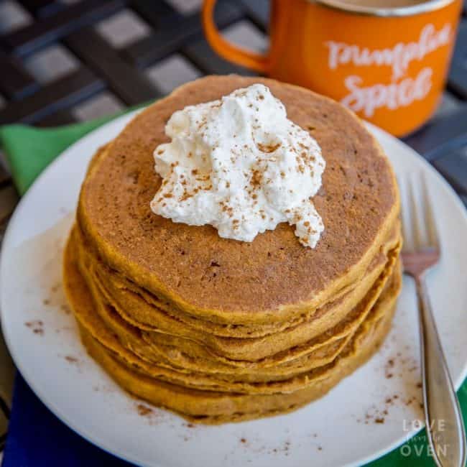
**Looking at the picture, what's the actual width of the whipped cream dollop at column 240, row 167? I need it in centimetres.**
Around 6.9 centimetres across.

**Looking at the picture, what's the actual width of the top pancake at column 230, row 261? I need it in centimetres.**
Around 13.2 centimetres across.

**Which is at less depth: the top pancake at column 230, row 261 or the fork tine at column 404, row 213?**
The top pancake is nearer the lens.

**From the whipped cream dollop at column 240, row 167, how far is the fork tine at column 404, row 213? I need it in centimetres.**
Approximately 12.0 centimetres.

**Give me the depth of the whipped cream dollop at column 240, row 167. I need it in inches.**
That's 17.2 inches.

